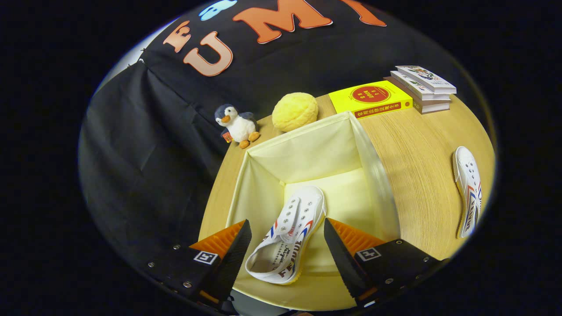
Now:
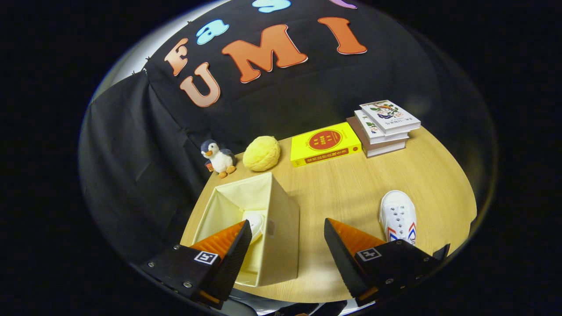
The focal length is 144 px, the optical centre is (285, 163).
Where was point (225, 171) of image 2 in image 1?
[247, 139]
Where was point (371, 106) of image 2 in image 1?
[408, 68]
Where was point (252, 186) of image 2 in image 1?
[311, 138]
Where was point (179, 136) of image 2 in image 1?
[186, 113]
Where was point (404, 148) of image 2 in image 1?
[448, 109]
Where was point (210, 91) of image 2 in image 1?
[220, 57]
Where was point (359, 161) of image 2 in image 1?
[415, 116]
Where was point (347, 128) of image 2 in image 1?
[391, 85]
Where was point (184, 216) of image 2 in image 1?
[200, 201]
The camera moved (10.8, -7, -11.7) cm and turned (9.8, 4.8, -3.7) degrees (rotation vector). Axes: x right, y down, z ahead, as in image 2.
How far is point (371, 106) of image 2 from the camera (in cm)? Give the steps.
Same point in image 1: (408, 68)
Lens distortion: too large to triangulate
Estimated depth ~ 49.4 cm
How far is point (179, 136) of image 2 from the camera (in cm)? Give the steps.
Same point in image 1: (186, 113)
Lens distortion: too large to triangulate
Estimated depth ~ 86.9 cm
